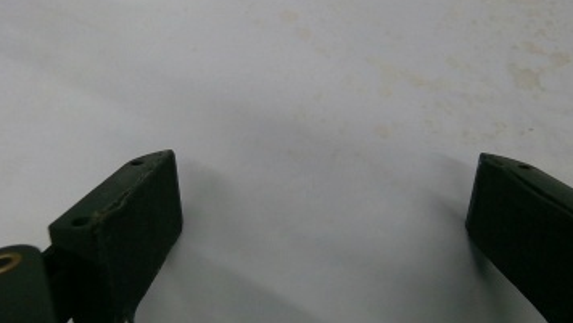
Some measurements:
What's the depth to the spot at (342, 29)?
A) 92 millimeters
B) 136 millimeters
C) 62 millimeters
B
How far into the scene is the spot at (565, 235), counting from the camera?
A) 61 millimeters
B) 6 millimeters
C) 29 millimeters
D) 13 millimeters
A
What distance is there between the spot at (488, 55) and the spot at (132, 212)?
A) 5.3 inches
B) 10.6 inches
A
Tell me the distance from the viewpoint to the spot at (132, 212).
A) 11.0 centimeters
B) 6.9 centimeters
B
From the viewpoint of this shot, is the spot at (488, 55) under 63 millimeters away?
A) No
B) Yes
A
